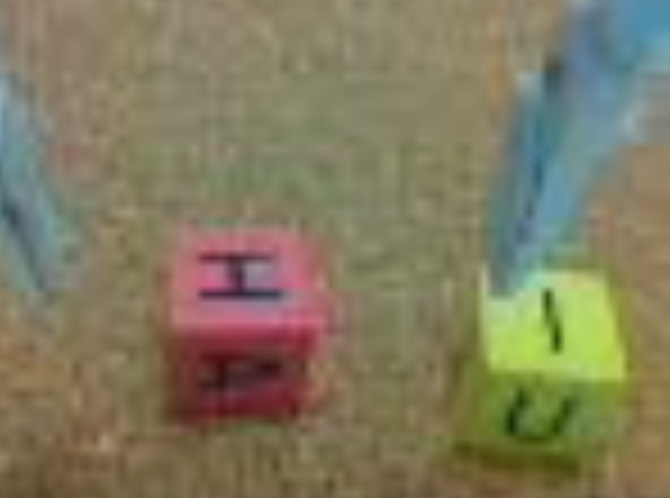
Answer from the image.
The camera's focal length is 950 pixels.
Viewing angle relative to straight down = 43 deg
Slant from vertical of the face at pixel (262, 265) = 87 deg
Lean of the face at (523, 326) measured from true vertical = 89 deg
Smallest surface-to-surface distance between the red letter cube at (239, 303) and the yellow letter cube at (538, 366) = 4.0 cm
